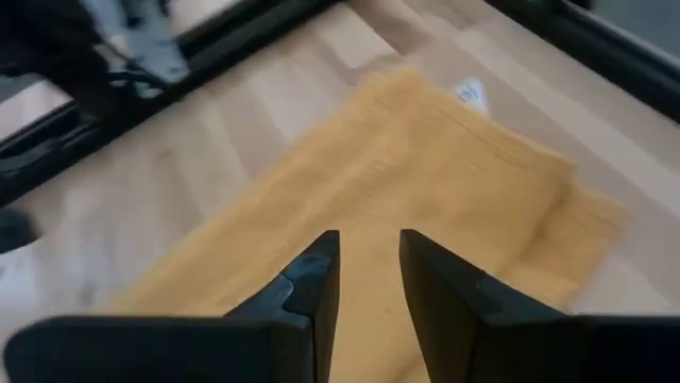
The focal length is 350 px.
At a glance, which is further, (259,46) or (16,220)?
(259,46)

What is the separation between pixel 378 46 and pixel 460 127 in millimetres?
124

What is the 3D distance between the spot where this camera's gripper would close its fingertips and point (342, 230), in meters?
0.137

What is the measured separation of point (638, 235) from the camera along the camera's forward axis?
0.646 ft

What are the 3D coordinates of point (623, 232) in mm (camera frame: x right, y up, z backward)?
(167, -24, -200)

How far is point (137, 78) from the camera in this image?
0.341m

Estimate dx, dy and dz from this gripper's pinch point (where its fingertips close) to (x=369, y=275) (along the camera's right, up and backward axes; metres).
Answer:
(0.008, -0.036, -0.117)

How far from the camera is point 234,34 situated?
14.70 inches

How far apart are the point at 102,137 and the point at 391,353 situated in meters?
0.353

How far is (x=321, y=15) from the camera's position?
0.374 metres

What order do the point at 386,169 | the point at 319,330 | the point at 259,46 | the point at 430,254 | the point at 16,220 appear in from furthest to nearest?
the point at 259,46, the point at 386,169, the point at 16,220, the point at 430,254, the point at 319,330

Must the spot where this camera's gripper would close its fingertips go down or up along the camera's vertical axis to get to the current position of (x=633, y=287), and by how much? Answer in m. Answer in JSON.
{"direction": "down", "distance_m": 0.034}

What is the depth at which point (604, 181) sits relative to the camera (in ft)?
0.707

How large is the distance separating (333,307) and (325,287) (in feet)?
0.051

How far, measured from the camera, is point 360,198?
25.4 cm

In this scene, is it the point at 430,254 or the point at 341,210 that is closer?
the point at 430,254

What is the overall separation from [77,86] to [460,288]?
1.234 feet

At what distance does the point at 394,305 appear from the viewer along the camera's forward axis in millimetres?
213

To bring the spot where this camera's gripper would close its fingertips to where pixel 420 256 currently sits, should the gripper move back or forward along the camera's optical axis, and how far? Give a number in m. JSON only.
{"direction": "back", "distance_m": 0.023}

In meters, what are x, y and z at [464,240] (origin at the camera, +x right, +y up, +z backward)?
(0.080, -0.031, -0.221)

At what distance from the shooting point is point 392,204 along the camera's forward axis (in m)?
0.245

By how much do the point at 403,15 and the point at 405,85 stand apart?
9.7 cm

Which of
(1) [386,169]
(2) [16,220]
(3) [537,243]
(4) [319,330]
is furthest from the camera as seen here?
(1) [386,169]

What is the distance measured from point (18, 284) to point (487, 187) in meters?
0.400

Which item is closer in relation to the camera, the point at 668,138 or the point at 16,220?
the point at 16,220

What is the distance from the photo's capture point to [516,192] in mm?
227

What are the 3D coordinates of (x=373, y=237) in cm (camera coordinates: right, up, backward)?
(2.3, -3.2, -23.7)
